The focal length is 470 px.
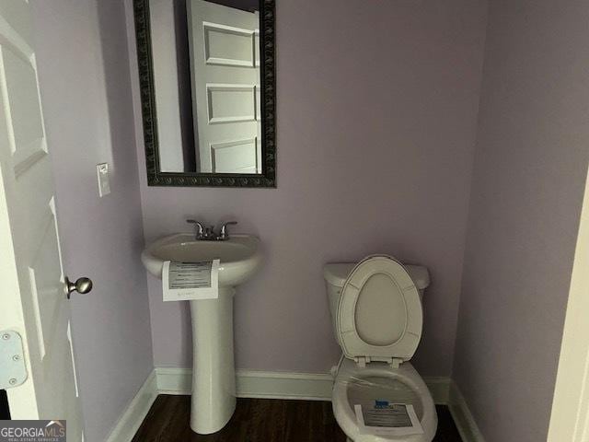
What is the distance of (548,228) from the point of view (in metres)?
1.32

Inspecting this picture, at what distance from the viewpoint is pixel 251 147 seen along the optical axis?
2004mm

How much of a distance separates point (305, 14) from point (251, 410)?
1.75 meters

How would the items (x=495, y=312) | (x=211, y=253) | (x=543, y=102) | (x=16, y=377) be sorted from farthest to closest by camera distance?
(x=211, y=253) → (x=495, y=312) → (x=543, y=102) → (x=16, y=377)

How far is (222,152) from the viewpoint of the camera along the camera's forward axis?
2.02m

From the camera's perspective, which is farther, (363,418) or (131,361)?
(131,361)

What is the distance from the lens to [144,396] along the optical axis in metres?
2.16

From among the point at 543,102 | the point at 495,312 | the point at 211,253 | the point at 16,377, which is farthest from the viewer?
the point at 211,253

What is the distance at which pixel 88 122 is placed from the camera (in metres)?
1.63

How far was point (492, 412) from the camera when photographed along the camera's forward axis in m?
1.71

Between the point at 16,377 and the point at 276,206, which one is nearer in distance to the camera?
the point at 16,377

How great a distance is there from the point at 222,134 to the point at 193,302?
72cm

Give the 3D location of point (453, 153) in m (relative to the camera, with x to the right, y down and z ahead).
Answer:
(0.66, -0.28, 1.95)

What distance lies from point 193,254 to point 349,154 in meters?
0.79

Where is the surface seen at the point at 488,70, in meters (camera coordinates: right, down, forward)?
(0.75, -0.58, 1.81)

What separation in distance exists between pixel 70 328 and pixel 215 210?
102cm

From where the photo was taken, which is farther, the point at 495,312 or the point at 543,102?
the point at 495,312

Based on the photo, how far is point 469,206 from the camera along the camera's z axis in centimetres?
198

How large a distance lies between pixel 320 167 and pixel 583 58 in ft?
3.45

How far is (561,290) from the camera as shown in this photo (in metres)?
1.23

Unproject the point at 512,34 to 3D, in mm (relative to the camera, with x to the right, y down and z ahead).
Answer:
(746, -639, 1607)

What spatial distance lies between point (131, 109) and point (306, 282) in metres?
1.07

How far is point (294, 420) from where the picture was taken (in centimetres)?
212
